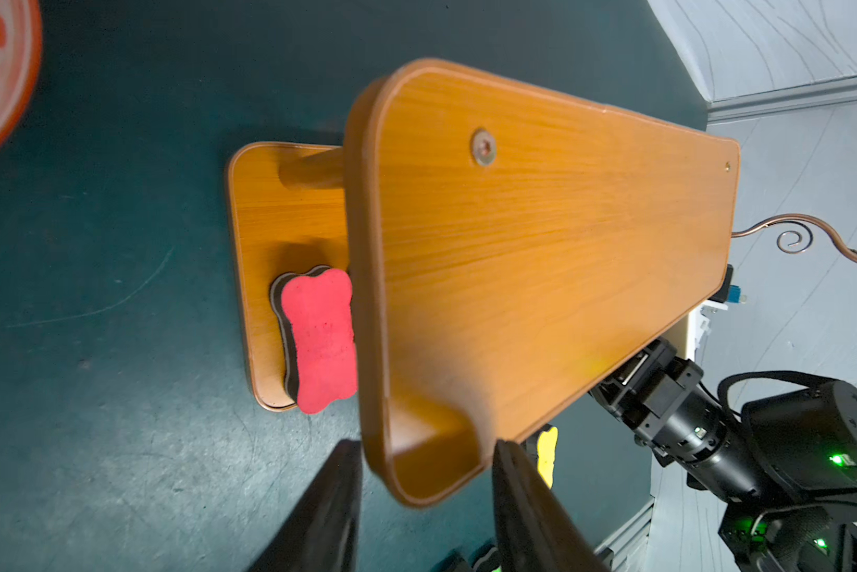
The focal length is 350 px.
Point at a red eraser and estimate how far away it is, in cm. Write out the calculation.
Location: (311, 298)
Edges: (307, 272), (329, 404)
Size in the image = sqrt((329 - 307)**2 + (404 - 272)**2) = 134 px
Real size ~ 6.8 cm
Depth = focal length * real size / size in the image = 350 * 6.8 / 134 = 17.8 cm
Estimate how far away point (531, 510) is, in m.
0.067
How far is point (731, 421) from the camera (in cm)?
25.4
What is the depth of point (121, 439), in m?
0.158
